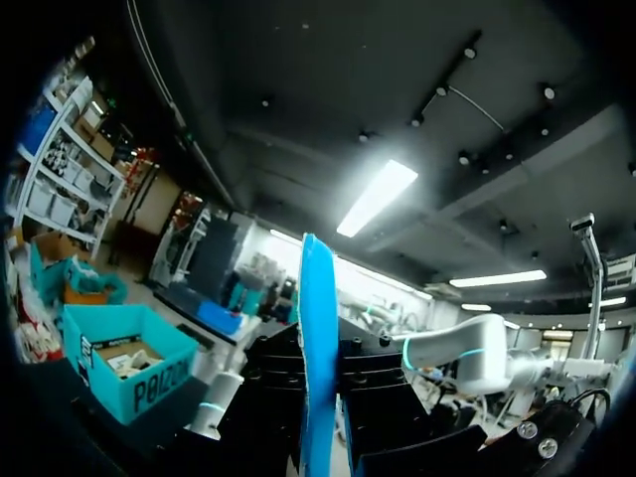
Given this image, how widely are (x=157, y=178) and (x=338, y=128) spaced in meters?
3.788

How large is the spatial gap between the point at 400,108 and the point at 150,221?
4.845m

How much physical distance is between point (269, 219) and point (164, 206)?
260.2cm

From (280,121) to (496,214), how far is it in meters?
3.257

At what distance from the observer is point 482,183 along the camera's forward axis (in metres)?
1.620

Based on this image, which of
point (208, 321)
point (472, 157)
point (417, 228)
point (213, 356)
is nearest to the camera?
point (208, 321)

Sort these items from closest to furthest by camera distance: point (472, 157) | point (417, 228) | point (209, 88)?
point (472, 157) < point (209, 88) < point (417, 228)

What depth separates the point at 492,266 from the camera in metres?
3.015

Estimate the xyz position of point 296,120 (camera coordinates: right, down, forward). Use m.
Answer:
(-0.354, -1.620, 2.404)

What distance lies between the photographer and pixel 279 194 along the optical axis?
4.416m

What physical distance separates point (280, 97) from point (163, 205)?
140.67 inches

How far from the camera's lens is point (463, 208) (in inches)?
81.63

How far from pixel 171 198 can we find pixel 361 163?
424.4cm

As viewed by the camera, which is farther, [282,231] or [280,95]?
[282,231]

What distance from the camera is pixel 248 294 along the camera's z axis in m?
2.046

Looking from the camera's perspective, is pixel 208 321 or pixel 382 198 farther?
pixel 382 198

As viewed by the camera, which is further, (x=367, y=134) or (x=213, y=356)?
(x=367, y=134)

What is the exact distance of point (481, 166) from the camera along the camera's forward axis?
65.43 inches

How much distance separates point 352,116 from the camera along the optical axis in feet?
6.688

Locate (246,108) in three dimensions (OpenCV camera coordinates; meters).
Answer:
(-1.106, -1.954, 2.427)

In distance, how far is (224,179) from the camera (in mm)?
3922

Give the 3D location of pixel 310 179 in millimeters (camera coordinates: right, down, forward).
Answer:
(-224, -1114, 3488)

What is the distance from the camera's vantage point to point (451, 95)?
1.243 meters
